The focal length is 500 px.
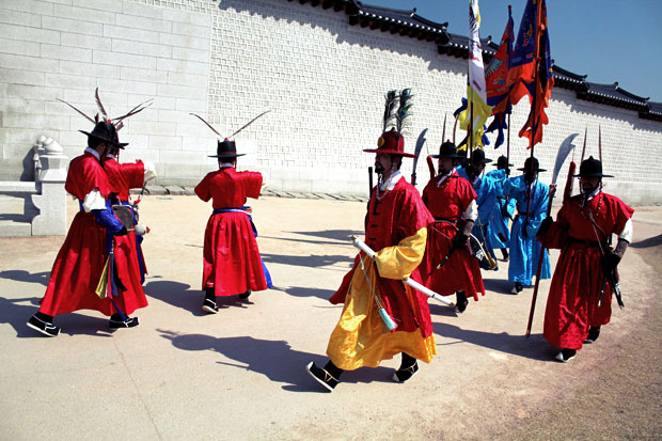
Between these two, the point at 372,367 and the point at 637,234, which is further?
the point at 637,234

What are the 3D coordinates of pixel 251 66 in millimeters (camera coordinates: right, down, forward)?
(-2279, -4404, 14242)

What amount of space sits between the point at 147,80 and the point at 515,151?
1462 centimetres

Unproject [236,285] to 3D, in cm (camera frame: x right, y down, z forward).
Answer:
(-95, 65, 499)

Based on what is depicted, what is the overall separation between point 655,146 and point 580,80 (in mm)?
6037

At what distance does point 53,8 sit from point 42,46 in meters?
0.95

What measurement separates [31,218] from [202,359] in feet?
17.2

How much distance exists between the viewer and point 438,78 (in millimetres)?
17984

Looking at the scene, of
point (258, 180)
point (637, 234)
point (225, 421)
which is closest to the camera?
point (225, 421)

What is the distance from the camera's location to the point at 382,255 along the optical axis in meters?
3.24

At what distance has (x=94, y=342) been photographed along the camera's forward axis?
3996 mm

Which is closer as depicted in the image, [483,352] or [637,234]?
[483,352]

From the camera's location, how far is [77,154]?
12.3 meters

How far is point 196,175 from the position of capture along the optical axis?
13.7 metres

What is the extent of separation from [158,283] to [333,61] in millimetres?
11622

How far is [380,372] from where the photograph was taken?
3.77 meters

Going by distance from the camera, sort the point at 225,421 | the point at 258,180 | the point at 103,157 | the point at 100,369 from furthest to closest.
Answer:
the point at 258,180 > the point at 103,157 > the point at 100,369 > the point at 225,421

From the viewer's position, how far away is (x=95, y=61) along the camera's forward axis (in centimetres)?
1223

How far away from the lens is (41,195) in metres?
7.36

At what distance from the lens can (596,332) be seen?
15.4 ft

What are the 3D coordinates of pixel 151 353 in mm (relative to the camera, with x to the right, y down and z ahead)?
(-1388, 1030, 3836)

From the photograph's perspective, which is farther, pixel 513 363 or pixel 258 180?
pixel 258 180

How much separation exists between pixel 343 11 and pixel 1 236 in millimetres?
11895
